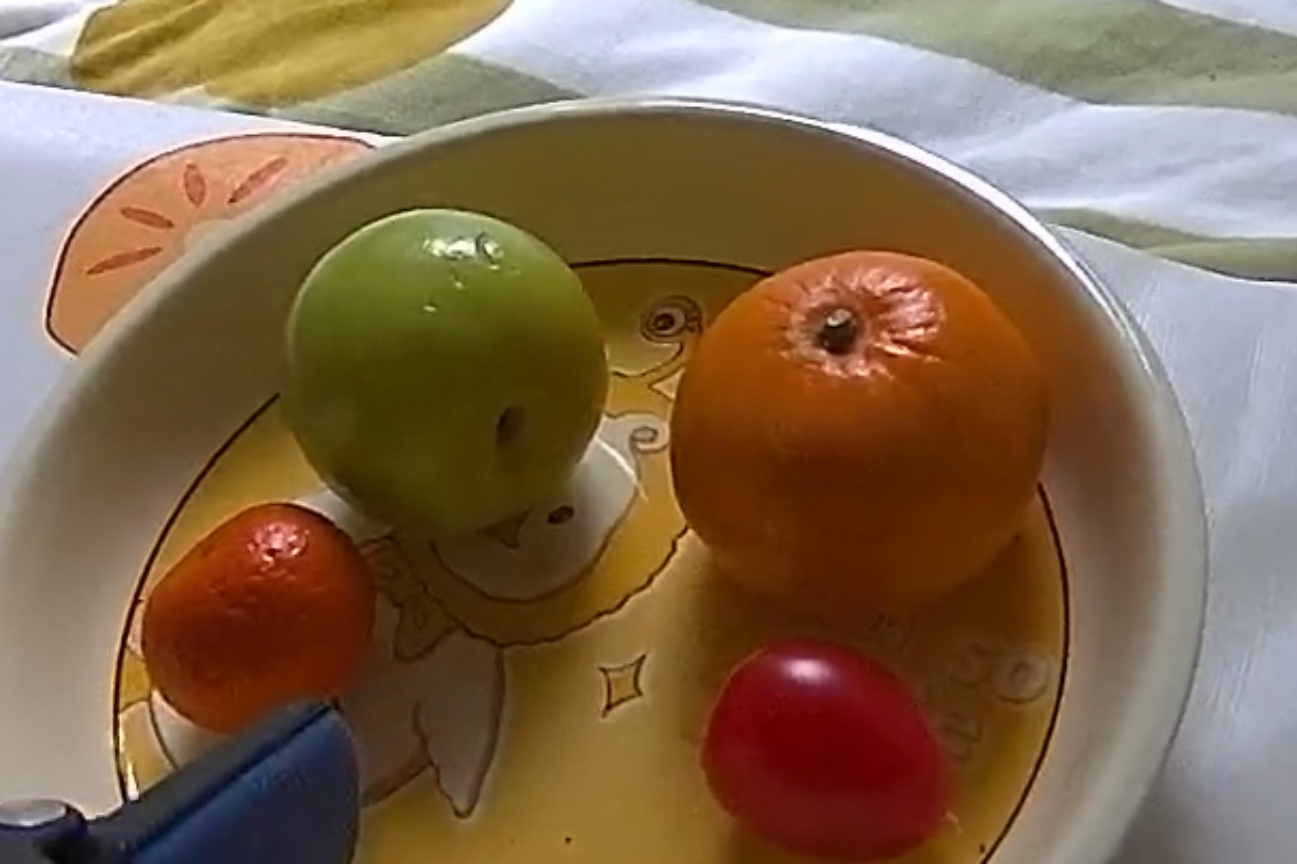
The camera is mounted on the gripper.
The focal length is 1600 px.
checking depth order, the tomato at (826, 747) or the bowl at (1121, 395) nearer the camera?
The tomato sits closer.
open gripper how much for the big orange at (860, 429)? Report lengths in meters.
Close to 0.059 meters.
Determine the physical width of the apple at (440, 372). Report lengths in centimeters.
Just about 5.6 centimeters.
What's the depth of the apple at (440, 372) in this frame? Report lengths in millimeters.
That's 246 millimeters.
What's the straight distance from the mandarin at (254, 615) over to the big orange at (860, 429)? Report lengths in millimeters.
My estimate is 95 millimeters.
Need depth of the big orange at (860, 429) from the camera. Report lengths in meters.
Its depth is about 0.230 meters.
